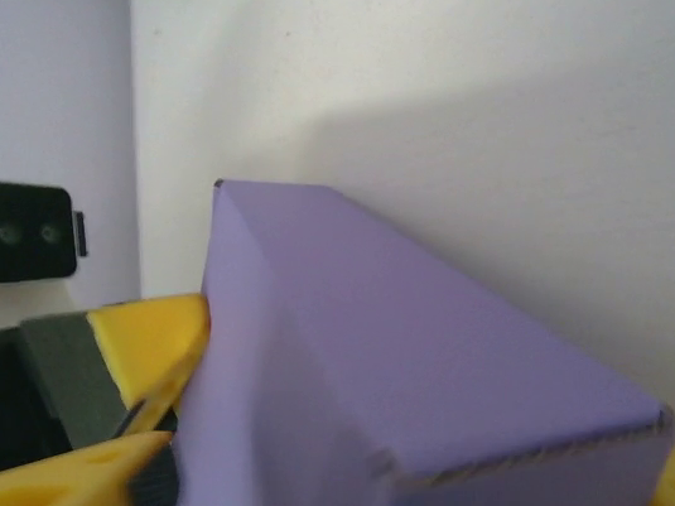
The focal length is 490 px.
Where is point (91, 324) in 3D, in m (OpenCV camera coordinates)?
(-0.079, 0.023, 0.163)

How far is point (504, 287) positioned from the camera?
0.112 metres

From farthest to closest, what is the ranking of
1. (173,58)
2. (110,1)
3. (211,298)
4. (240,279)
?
(110,1) > (173,58) > (211,298) > (240,279)

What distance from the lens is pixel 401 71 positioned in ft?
0.475

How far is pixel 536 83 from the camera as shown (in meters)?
0.103

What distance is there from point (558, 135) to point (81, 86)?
25.36 inches

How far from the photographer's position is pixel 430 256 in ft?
0.356

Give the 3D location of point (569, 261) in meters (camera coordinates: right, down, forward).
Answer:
(0.047, 0.002, 0.097)

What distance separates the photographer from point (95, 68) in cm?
61.8

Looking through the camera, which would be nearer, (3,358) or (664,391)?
(664,391)

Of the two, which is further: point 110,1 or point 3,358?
point 110,1

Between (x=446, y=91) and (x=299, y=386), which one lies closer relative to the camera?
(x=299, y=386)

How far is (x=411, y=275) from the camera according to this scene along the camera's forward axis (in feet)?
0.323

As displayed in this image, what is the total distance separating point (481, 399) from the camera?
0.060 metres

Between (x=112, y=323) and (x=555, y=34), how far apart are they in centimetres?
14.8

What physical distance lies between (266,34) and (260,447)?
20.1 centimetres

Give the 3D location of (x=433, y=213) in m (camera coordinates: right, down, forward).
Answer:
(0.026, -0.011, 0.134)

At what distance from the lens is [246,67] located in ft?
0.850

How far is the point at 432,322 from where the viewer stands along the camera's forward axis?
3.12 inches

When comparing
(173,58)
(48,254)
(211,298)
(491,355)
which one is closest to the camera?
(491,355)

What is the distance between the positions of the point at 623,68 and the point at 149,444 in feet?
0.355

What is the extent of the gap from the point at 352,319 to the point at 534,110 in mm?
62

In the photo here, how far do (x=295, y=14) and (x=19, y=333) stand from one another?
0.163 metres
